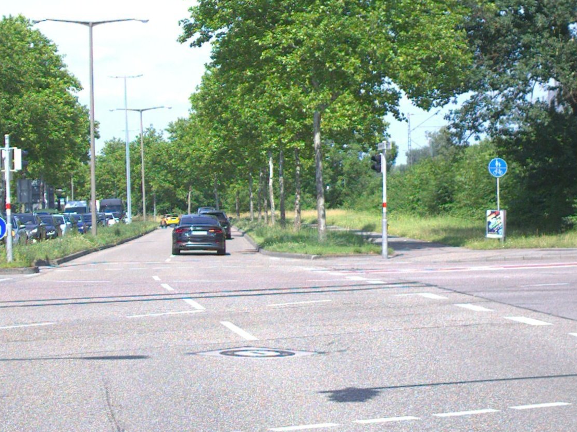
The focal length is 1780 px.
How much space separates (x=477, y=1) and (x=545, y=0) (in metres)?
2.72

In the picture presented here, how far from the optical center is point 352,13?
55.5m

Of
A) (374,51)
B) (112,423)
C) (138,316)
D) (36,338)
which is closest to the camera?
(112,423)

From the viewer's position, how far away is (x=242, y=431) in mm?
11387

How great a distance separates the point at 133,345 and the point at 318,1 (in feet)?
134

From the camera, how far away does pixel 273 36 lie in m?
60.5

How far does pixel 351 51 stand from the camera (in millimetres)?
56062

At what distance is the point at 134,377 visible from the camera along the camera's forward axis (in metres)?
14.8

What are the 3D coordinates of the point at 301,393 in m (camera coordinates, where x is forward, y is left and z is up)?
(13.53, -0.10, -1.34)

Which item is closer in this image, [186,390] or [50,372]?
[186,390]

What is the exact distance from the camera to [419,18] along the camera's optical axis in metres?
57.7

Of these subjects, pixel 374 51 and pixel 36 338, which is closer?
pixel 36 338

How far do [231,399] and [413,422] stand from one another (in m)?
1.83

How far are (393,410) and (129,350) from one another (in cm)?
540

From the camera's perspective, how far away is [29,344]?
18182 millimetres

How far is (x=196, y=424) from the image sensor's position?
11728 mm

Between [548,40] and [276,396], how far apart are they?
51.6m

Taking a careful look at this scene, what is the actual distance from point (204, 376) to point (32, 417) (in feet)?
9.24

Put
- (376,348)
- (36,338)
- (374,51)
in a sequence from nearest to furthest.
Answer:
(376,348)
(36,338)
(374,51)

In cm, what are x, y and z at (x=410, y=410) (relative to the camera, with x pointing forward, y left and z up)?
(1252, -85, -136)

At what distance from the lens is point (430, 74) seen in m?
57.4

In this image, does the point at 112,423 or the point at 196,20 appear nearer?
the point at 112,423

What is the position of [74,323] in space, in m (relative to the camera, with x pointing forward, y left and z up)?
(21.50, 2.59, -1.29)
